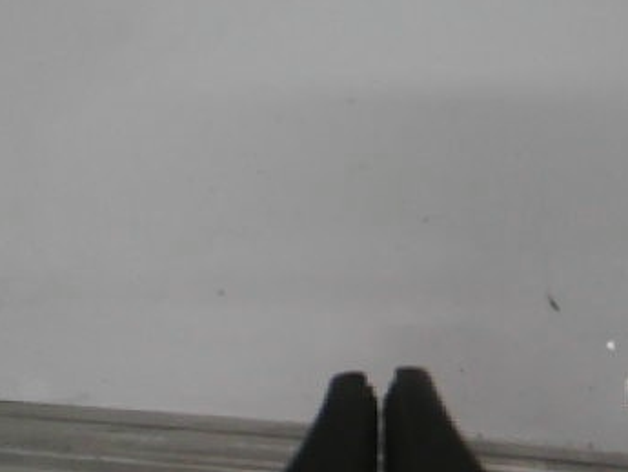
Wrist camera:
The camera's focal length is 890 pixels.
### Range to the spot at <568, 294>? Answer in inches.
about 6.8 inches

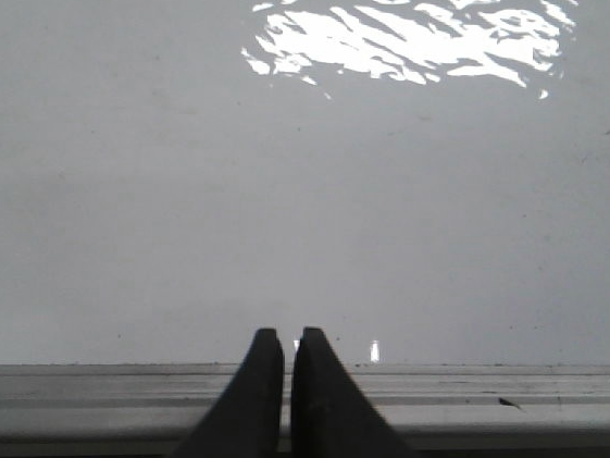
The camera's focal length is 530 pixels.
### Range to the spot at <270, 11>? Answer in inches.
about 7.2 inches

